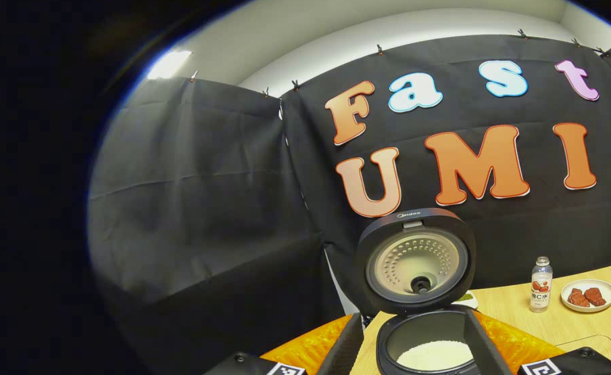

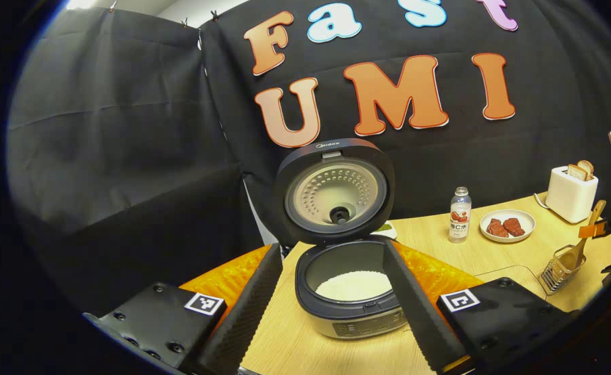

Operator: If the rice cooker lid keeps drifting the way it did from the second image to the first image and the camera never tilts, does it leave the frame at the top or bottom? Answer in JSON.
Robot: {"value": "bottom"}
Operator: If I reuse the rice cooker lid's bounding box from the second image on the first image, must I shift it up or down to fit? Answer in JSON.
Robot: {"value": "down"}
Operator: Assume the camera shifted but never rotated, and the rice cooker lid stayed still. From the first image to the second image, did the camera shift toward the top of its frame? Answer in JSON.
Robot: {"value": "no"}
